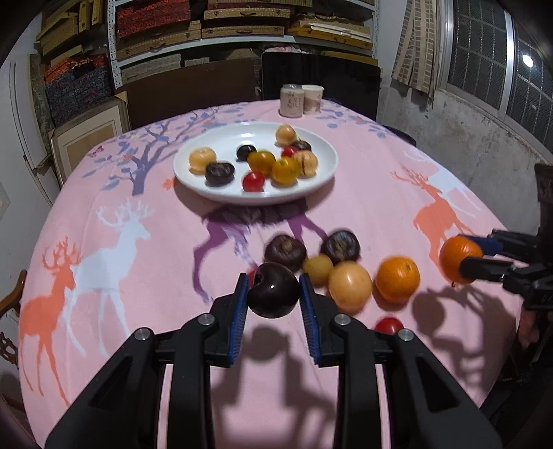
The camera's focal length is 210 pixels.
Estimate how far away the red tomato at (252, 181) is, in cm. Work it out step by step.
Actual size ≈ 2.8 cm
Endpoints: (242, 181), (264, 181)
Size in the image = 264 - 242 = 22 px
Distance from the camera = focal length × actual size / size in the image = 210 × 2.8 / 22 = 26.7 cm
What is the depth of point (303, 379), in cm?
13.6
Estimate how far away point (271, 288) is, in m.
0.104
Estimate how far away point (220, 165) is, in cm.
28.6
